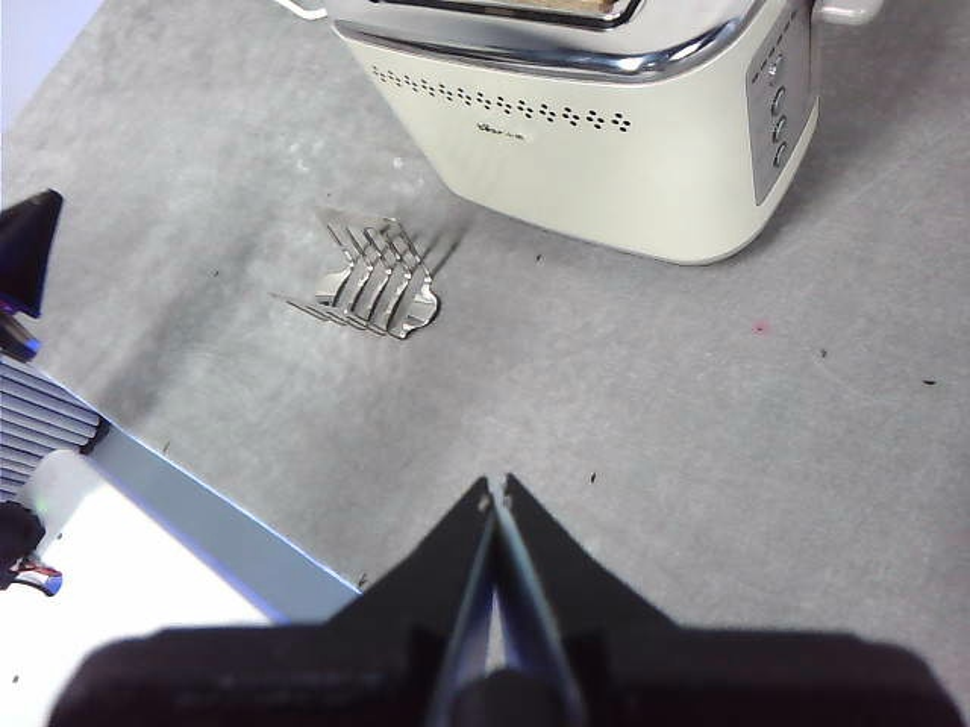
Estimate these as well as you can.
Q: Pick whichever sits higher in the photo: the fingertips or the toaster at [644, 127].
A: In the photo, the toaster at [644, 127] appears higher than the fingertips.
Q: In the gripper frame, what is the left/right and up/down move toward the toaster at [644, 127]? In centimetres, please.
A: You'd move 6.8 centimetres right and 5.8 centimetres up.
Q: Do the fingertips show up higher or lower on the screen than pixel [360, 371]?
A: In the image, the fingertips appear lower than pixel [360, 371].
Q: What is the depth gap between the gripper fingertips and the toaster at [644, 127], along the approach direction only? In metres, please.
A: It's 0.232 metres.
